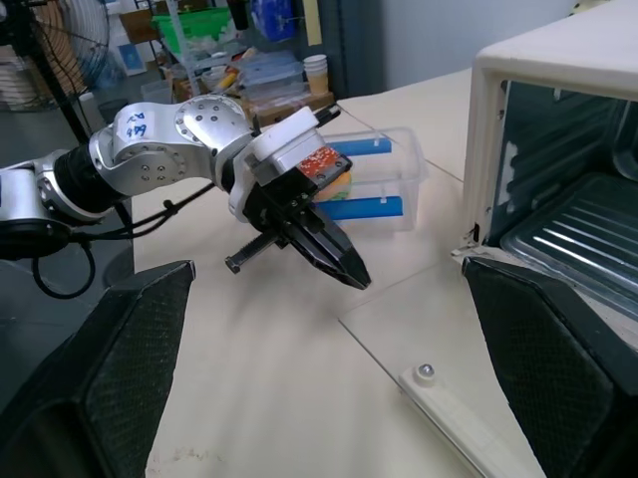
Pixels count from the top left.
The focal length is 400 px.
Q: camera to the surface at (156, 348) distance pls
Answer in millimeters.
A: The depth is 78 millimeters.
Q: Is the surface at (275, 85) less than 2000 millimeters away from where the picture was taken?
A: Yep.
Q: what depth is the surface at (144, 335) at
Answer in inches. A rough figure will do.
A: The surface at (144, 335) sits about 3 inches away.
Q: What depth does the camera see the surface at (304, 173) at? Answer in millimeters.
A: 302 millimeters, roughly.
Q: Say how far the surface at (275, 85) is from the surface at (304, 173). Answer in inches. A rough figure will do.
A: Close to 35 inches.
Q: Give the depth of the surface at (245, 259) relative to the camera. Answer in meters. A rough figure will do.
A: 0.30 meters or so.
